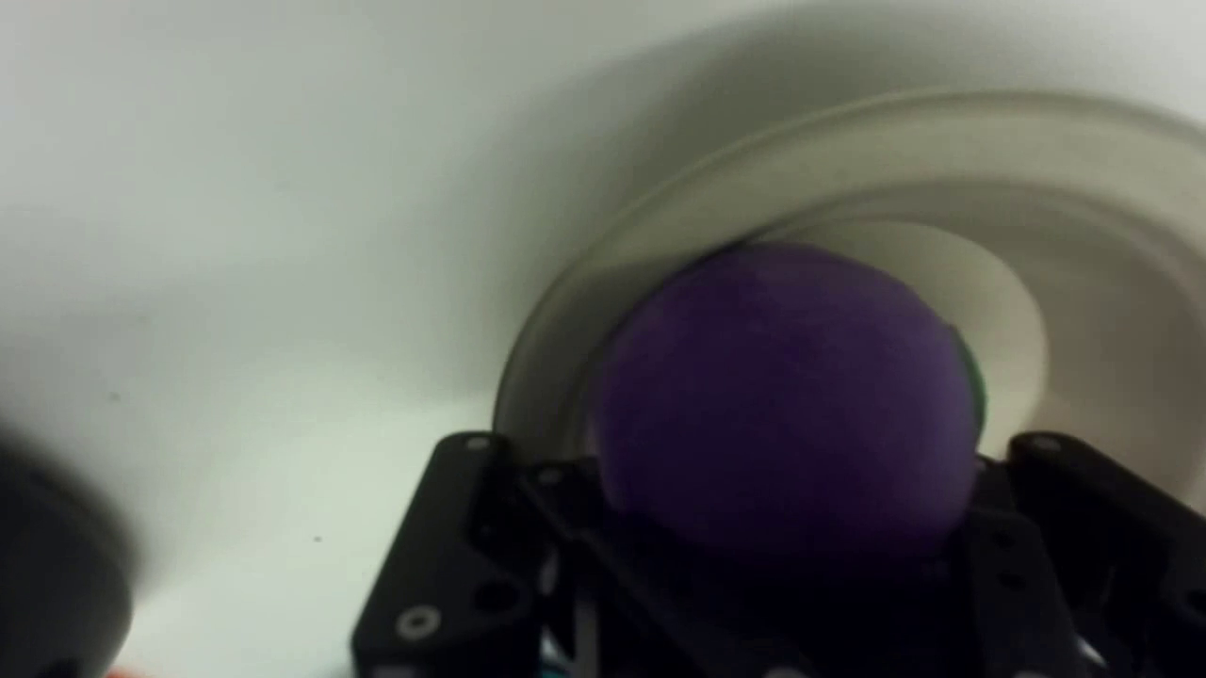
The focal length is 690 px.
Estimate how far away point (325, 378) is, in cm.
16.9
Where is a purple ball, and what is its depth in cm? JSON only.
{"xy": [780, 425], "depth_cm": 9.3}
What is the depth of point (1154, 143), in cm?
10.0
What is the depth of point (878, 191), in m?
0.110
